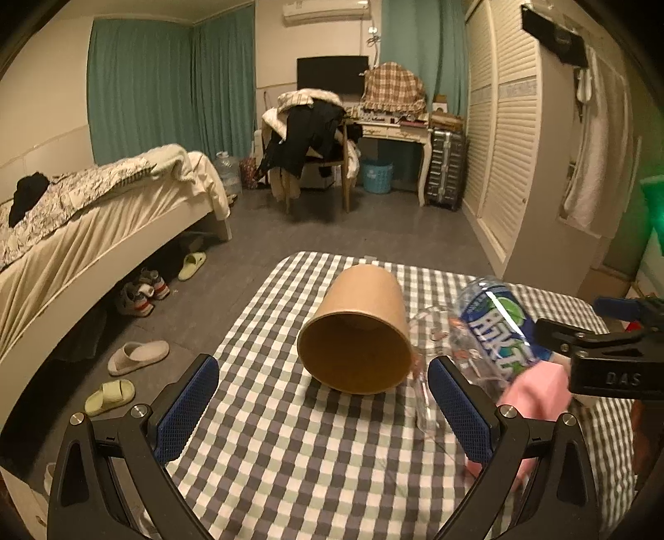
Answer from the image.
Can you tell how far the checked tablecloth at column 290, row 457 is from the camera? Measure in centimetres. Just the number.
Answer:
15.2
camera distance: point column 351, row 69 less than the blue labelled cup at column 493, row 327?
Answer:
no
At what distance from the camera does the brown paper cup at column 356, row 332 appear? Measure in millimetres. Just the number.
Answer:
242
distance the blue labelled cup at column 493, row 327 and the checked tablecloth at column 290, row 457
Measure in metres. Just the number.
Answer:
0.194
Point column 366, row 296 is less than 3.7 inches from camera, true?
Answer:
no
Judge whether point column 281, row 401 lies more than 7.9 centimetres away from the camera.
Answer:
yes
